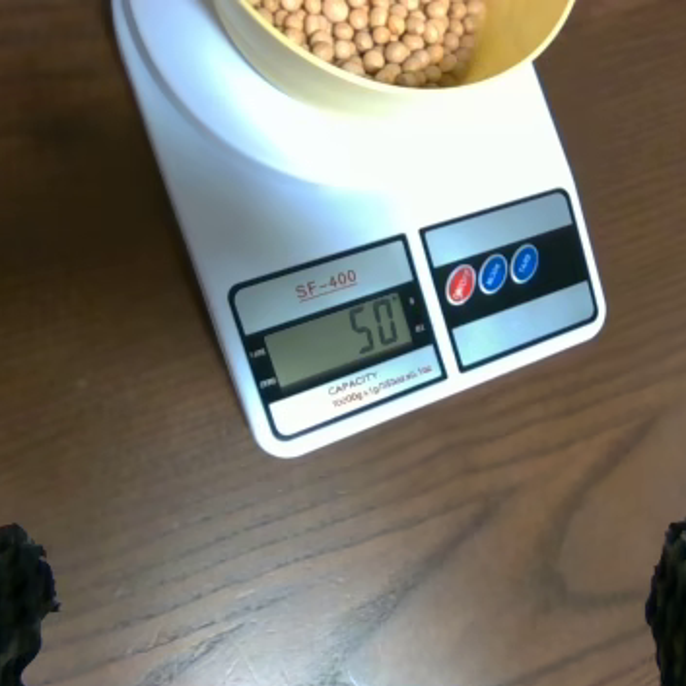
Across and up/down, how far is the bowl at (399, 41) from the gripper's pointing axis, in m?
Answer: 0.015 m right and 0.072 m up
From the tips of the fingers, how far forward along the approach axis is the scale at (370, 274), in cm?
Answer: 14.2 cm
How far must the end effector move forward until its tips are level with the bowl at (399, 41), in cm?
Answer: 15.4 cm
